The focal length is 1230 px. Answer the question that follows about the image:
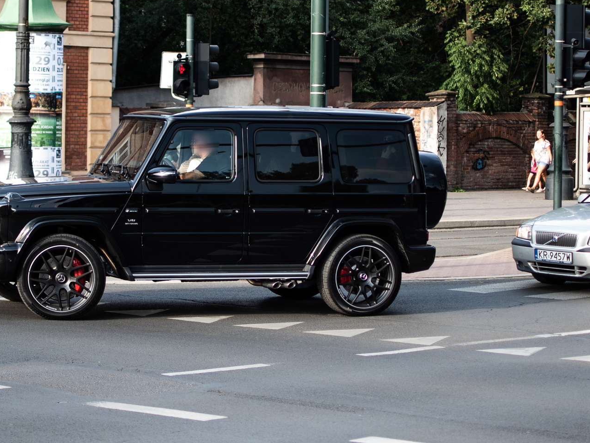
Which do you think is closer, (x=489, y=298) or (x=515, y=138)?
(x=489, y=298)

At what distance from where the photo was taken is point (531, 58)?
38.9 meters

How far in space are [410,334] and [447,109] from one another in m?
22.4

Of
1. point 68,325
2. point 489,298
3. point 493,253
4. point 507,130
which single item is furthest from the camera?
point 507,130

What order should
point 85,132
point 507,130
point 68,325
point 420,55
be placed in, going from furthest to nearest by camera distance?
point 420,55 → point 507,130 → point 85,132 → point 68,325

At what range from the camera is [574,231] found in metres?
13.5

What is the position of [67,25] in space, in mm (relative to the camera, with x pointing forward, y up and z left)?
(21212, 3443, 3976)

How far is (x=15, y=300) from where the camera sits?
11.8 m

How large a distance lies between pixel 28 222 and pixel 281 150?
7.94 feet

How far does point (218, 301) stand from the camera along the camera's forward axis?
12.5 meters

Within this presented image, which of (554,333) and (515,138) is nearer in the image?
(554,333)

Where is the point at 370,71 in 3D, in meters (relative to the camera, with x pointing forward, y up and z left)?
(37.42, 4.54, -2.28)

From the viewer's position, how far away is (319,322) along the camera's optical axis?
441 inches

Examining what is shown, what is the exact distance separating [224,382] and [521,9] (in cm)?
2884

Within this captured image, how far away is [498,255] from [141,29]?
830 inches

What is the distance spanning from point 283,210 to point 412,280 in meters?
3.85

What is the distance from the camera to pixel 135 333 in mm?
10150

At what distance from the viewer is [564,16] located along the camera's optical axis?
741 inches

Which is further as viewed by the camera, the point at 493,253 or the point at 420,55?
the point at 420,55

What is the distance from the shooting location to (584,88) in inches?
1146

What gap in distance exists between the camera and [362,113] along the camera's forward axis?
1157 centimetres

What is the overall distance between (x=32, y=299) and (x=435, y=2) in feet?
91.6

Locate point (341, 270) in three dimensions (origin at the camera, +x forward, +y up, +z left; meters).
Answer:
(11.58, -0.46, -0.43)
